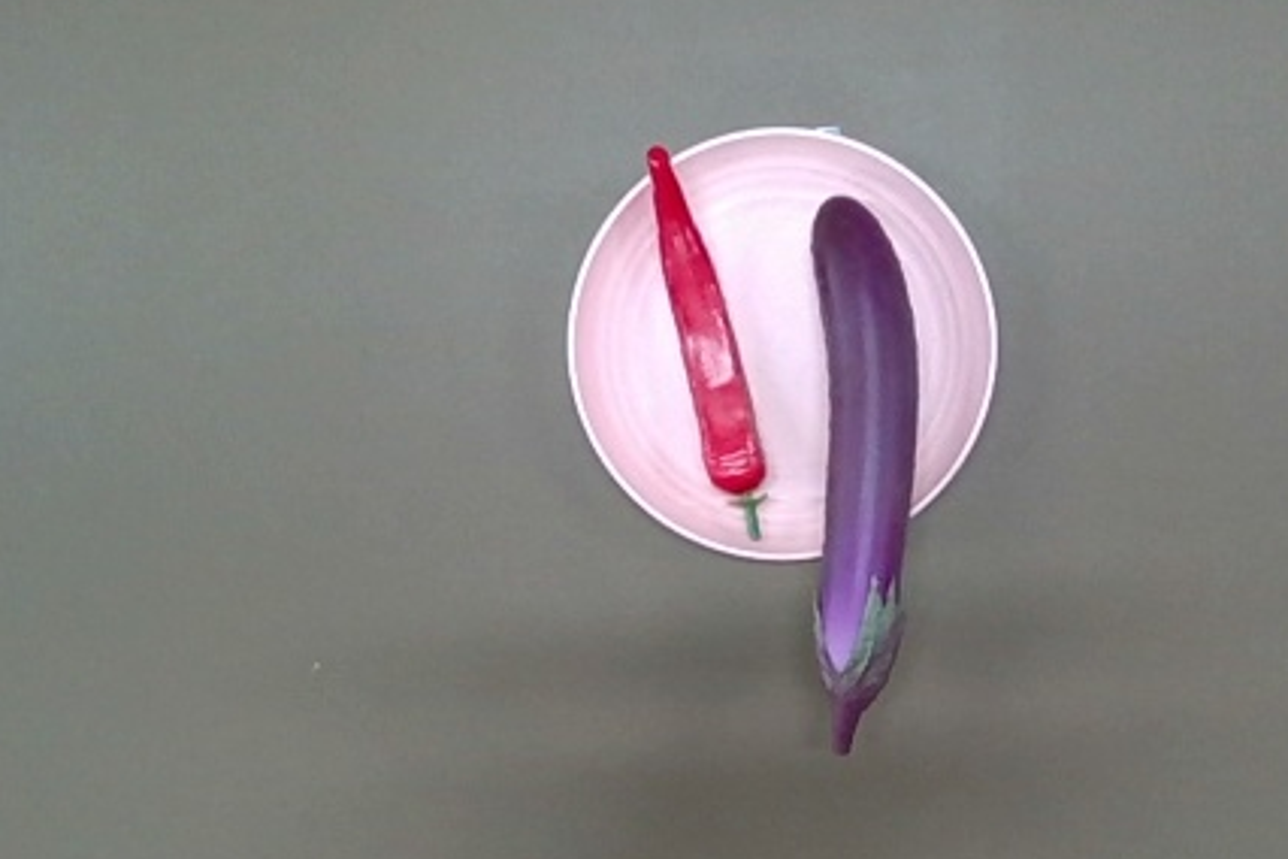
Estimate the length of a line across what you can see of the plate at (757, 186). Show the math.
Real size: about 20.0 cm
Edges: (783, 128), (783, 558)
Size in pixels = 558 - 128 = 430 px
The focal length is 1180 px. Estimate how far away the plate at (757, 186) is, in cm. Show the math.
Distance = focal length * real size / size in pixels = 1180 * 20.0 / 430 = 54.9 cm
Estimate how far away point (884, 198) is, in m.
0.55
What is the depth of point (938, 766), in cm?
59.2
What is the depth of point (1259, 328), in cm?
56.9
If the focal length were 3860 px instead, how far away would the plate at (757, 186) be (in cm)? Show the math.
Distance = focal length * real size / size in pixels = 3860 * 20.0 / 430 = 179.5 cm
